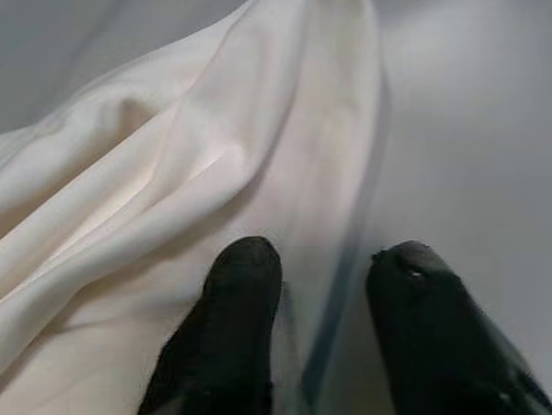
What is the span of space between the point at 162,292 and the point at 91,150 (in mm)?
43

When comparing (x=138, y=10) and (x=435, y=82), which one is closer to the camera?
(x=435, y=82)

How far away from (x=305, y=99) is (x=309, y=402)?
3.09 inches

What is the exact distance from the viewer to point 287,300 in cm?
10.8

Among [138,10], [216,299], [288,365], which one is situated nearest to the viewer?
[216,299]

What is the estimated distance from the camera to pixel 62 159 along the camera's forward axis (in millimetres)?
118

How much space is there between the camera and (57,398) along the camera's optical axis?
0.326 feet

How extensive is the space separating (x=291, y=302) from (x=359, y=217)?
0.030 meters

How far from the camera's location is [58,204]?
0.361 ft

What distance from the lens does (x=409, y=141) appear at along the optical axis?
0.408ft

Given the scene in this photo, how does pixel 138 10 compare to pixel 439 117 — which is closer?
pixel 439 117

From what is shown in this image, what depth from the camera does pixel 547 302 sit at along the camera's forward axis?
0.096m

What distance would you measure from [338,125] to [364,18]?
0.031 meters

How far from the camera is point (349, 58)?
127 mm

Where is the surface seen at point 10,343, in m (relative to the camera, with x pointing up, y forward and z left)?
(-0.030, 0.098, 0.058)

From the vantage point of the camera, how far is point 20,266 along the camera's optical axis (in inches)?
4.18

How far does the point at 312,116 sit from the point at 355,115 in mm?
12

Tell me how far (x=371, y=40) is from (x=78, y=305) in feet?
0.342

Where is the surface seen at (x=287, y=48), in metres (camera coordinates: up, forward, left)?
(0.042, 0.123, -0.003)

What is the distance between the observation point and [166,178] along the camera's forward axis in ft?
0.369

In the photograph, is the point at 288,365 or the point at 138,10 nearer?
the point at 288,365

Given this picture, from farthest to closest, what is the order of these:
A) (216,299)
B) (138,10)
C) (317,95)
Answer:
1. (138,10)
2. (317,95)
3. (216,299)

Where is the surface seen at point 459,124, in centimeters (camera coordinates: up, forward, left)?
(2.2, 12.0, -4.9)
